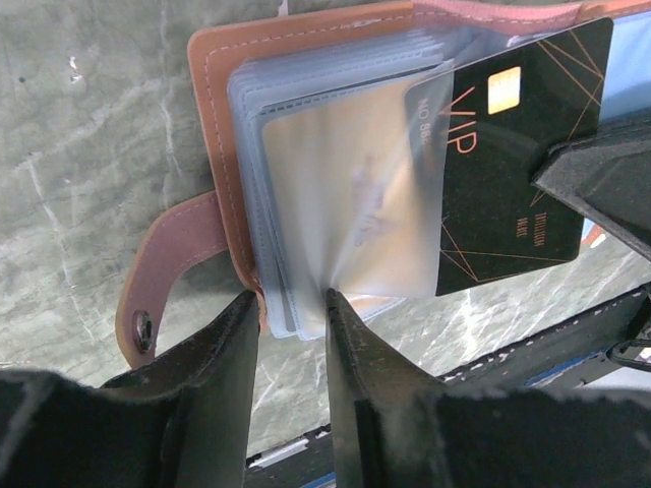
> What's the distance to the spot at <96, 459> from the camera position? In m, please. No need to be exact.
0.04
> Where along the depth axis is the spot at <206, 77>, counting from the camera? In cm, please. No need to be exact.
10
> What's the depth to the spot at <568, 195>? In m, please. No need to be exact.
0.13
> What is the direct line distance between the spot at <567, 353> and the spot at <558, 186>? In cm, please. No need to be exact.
25
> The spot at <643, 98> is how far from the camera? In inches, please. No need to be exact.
5
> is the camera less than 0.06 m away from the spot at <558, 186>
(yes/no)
No
